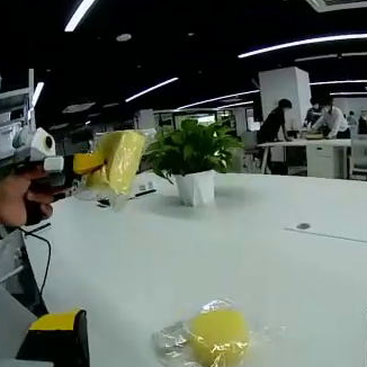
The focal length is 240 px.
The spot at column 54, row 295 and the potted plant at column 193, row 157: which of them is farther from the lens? potted plant at column 193, row 157
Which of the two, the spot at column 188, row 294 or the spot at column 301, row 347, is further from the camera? spot at column 188, row 294
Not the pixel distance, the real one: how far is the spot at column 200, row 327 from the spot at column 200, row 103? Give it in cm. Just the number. 613.4
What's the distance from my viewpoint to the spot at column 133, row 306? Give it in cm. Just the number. 38.5
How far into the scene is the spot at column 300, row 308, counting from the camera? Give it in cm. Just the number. 29.7
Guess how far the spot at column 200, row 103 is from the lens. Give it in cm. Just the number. 594.4
